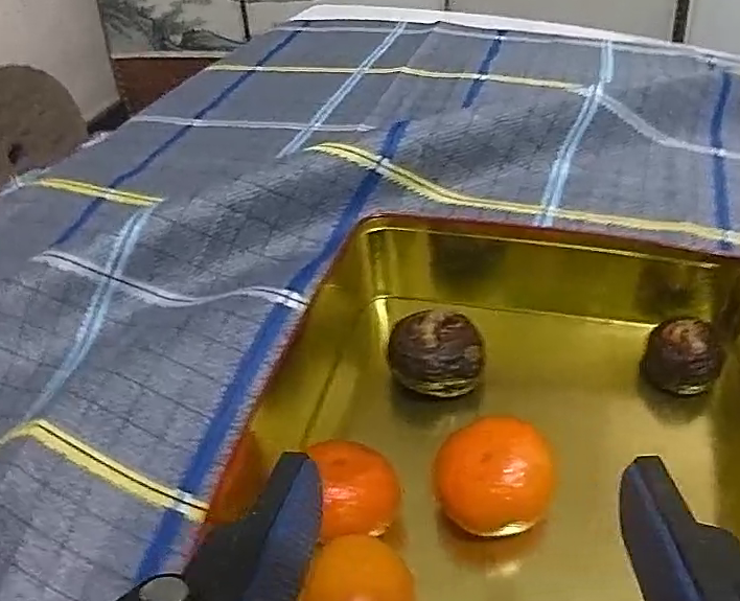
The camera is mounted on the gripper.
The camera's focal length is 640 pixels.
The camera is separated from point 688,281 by 24.6 centimeters.
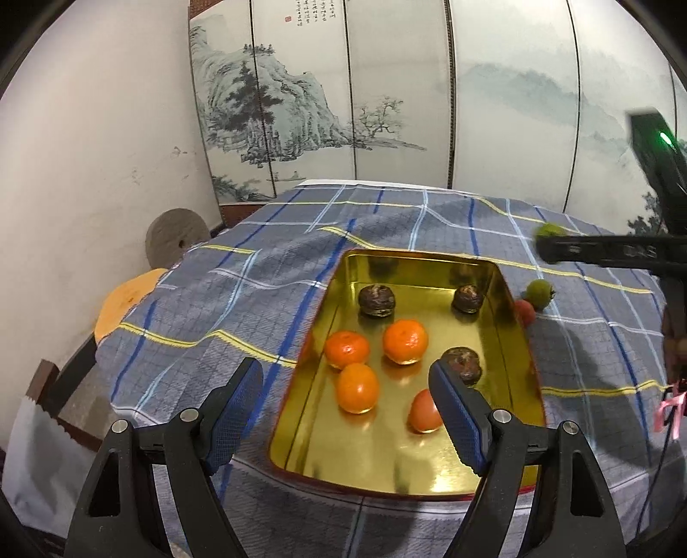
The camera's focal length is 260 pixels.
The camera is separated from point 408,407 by 19.4 centimeters.
